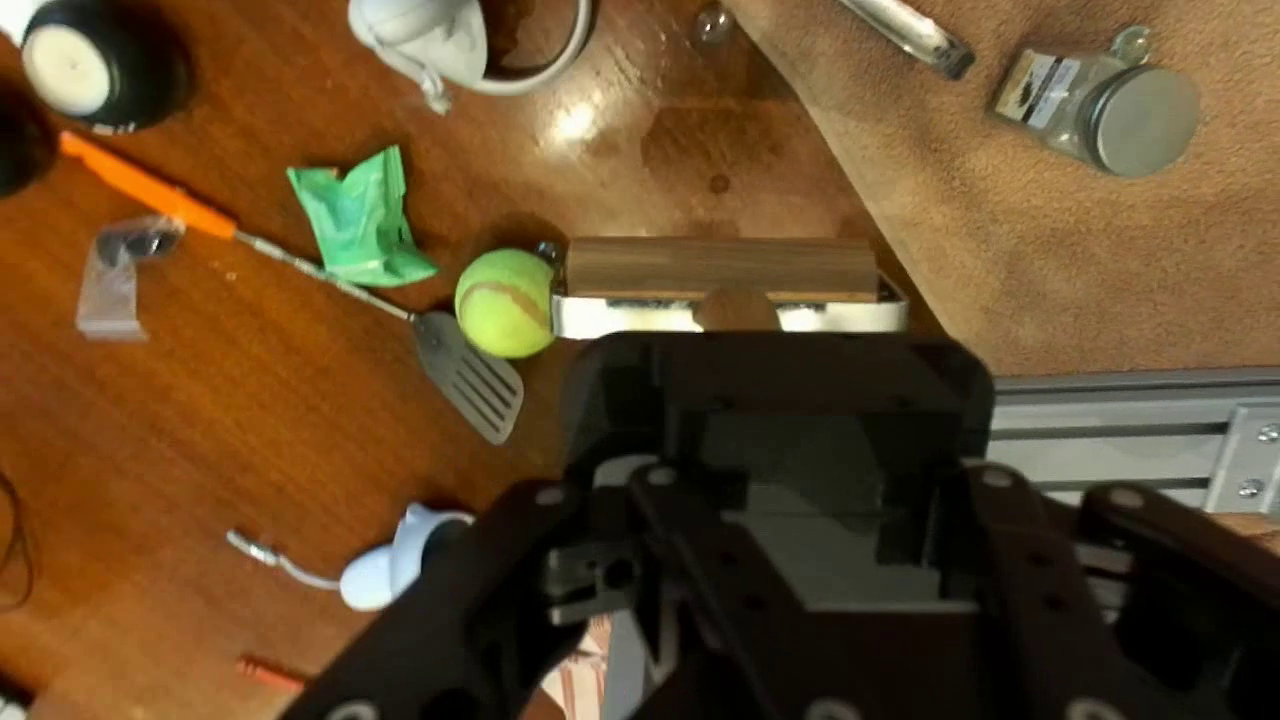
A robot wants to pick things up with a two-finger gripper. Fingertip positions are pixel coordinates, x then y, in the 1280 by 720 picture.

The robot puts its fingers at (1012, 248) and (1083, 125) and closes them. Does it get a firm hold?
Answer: No

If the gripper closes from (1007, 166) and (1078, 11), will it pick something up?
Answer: No

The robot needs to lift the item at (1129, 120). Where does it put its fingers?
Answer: [[1068, 184], [1151, 35]]

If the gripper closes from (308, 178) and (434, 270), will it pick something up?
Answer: No

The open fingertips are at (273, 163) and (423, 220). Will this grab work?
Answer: Yes

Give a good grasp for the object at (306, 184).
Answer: [[342, 156], [400, 288]]

